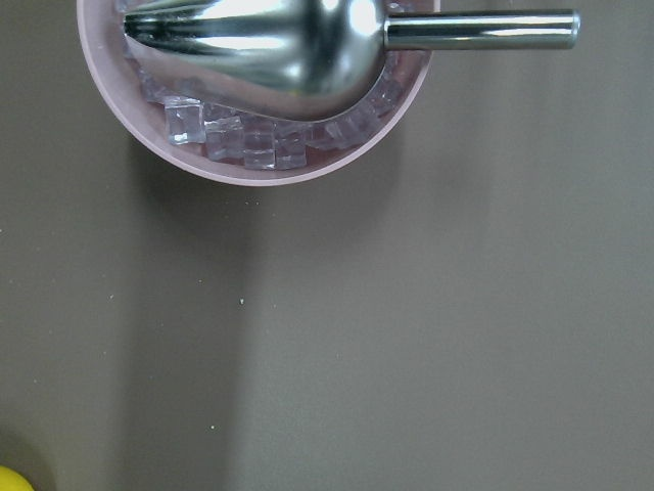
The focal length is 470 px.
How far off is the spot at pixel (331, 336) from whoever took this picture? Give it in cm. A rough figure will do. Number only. 36
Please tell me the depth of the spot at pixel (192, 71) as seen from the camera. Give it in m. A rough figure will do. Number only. 0.27
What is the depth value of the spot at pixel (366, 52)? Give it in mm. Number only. 251
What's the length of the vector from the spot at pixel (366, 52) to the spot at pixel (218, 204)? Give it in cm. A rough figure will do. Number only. 16
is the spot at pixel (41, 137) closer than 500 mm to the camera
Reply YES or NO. YES
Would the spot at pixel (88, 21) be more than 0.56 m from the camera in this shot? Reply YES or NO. NO
